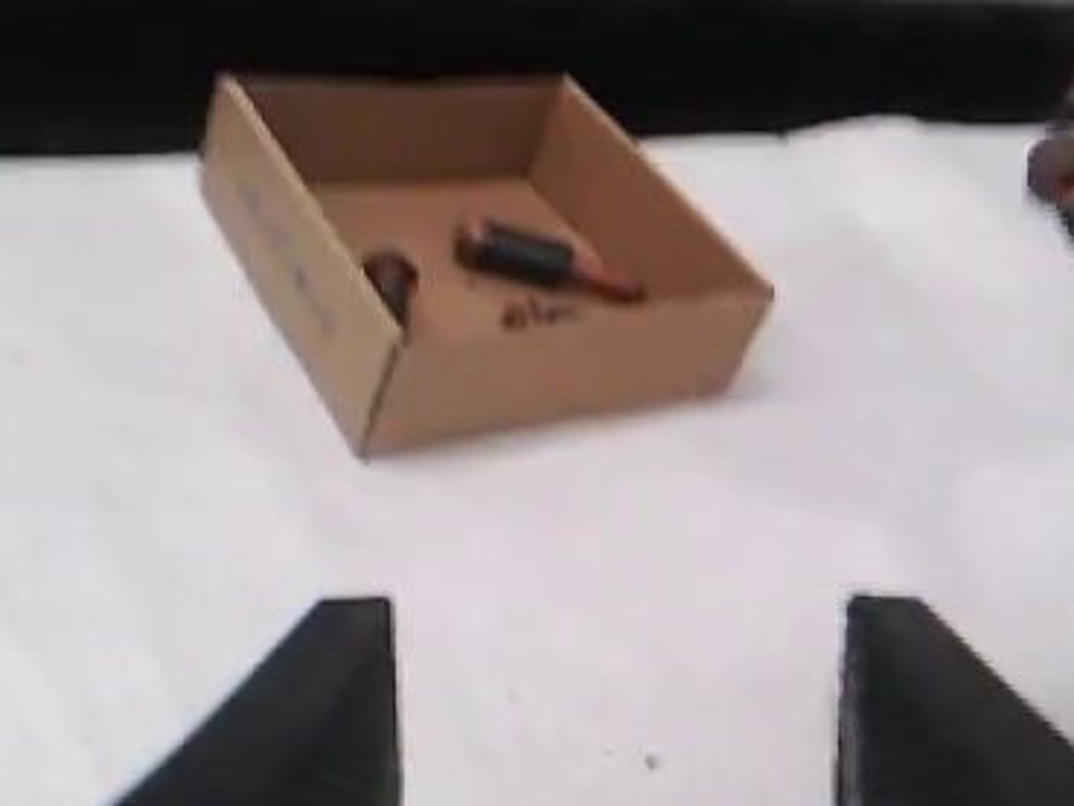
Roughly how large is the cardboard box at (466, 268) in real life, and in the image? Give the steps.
Actual size ≈ 17.5 cm
Endpoints: (244, 267), (754, 271)
Size in pixels = √((754 - 244)² + (271 - 267)²) = 510 px
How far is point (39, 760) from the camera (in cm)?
32.5
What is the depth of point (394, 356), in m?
0.41
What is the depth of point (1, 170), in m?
0.49
